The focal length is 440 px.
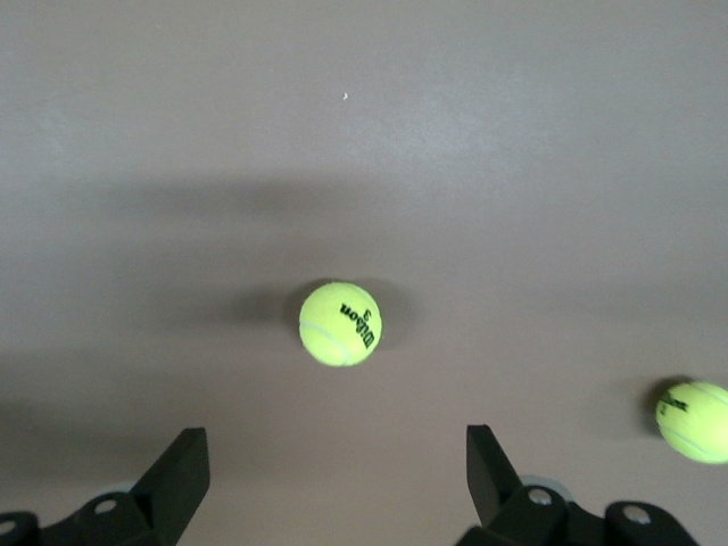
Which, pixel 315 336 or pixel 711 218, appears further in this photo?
pixel 711 218

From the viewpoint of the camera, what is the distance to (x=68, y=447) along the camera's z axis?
42.7 centimetres

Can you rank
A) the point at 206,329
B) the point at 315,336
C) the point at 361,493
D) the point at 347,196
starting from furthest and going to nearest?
the point at 361,493 > the point at 206,329 > the point at 347,196 > the point at 315,336

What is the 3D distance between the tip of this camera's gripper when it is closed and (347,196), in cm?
24.3

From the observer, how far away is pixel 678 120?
1.180 ft

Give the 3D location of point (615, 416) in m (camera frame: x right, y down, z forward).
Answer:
(0.244, 0.139, 0.427)

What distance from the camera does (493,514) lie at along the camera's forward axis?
11.5 cm

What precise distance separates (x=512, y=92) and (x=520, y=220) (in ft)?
0.341

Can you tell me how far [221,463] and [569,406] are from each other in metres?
0.346

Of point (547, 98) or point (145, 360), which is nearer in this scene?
point (547, 98)

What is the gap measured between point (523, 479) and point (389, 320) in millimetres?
221

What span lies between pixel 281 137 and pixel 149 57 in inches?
4.64

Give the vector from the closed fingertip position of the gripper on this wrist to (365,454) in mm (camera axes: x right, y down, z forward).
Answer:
(10, 118, 270)

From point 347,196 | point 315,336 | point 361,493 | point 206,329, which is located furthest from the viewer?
point 361,493

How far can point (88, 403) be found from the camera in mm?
415

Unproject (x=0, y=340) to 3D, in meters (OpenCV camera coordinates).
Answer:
(-0.334, 0.060, 0.398)

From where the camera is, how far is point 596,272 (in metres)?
0.391

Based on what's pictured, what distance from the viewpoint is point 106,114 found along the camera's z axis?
0.352m

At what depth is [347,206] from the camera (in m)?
0.374

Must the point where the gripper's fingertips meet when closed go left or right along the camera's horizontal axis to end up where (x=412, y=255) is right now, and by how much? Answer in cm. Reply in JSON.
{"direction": "right", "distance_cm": 5.1}

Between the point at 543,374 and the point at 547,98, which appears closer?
the point at 547,98

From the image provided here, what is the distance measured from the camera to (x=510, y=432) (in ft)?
1.411

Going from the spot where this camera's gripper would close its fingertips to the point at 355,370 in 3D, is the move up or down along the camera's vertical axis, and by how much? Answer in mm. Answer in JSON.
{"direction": "down", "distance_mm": 29}

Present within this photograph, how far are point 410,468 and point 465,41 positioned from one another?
390 millimetres

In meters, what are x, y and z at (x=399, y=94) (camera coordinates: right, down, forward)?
(0.027, -0.145, 0.353)

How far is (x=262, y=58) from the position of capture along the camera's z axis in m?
0.344

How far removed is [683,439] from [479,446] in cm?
36.0
